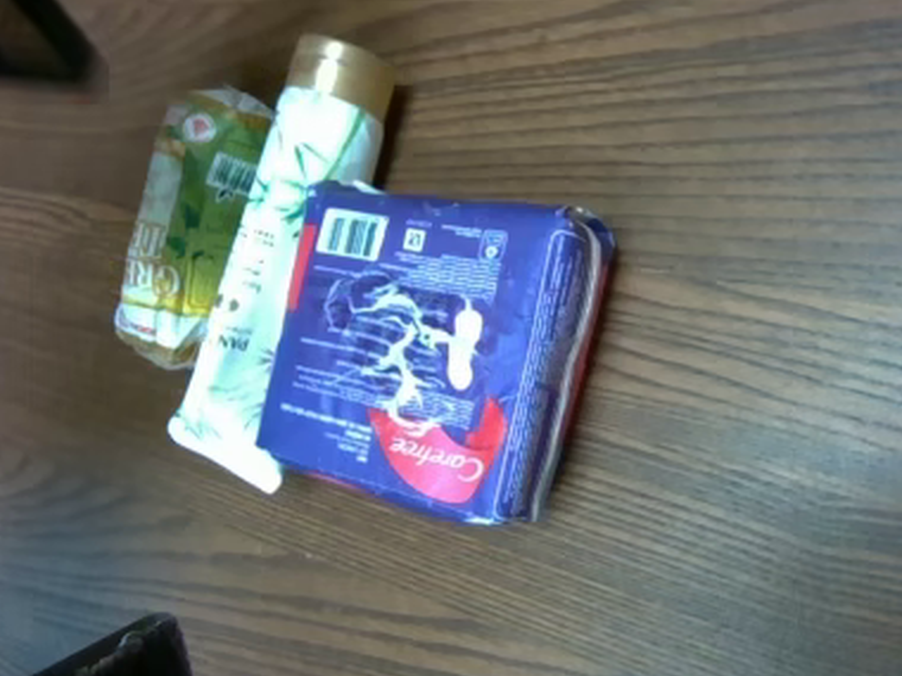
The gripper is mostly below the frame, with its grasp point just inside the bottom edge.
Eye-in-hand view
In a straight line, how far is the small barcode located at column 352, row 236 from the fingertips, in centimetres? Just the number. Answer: 24.9
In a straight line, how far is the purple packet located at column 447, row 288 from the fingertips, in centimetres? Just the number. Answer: 21.3
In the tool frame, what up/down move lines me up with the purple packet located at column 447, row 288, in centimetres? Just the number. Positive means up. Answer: -2.0
